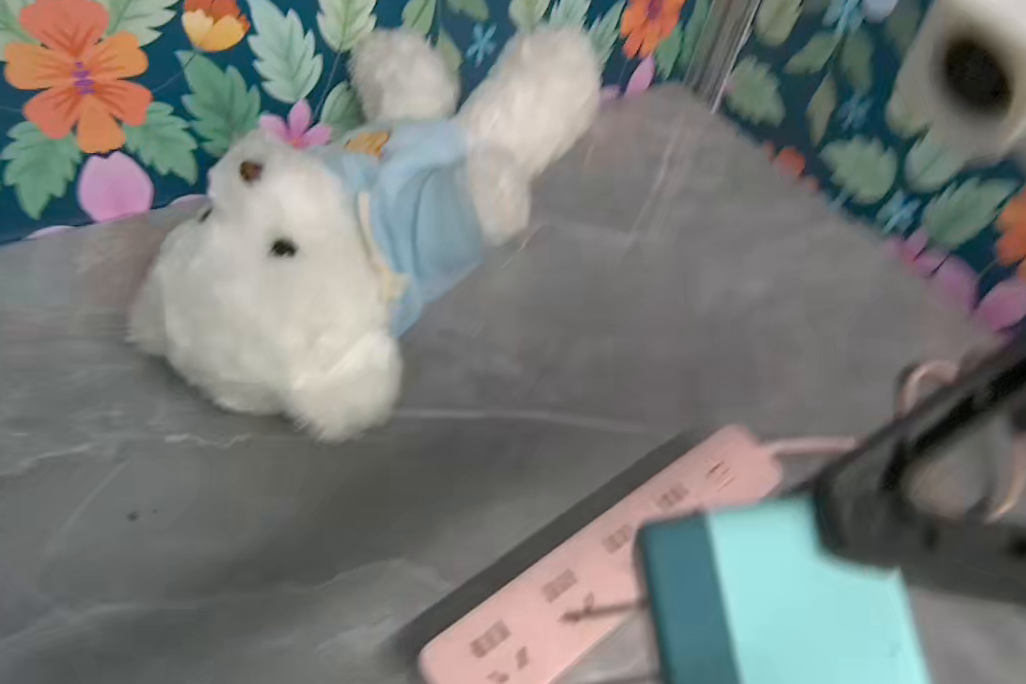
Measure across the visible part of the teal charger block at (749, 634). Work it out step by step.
True size: about 4.6 cm
Endpoints: (659, 651), (908, 605)
Size in pixels = sqrt((908 - 659)^2 + (651 - 605)^2) = 253 px
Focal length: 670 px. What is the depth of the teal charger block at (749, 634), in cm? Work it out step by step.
Depth = focal length * true size / size in pixels = 670 * 4.6 / 253 = 12.2 cm
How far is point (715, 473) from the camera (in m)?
0.385
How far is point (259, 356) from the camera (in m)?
0.308
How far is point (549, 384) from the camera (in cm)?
43.7
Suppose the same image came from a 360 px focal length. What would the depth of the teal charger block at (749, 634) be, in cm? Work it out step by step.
Depth = focal length * true size / size in pixels = 360 * 4.6 / 253 = 6.5 cm
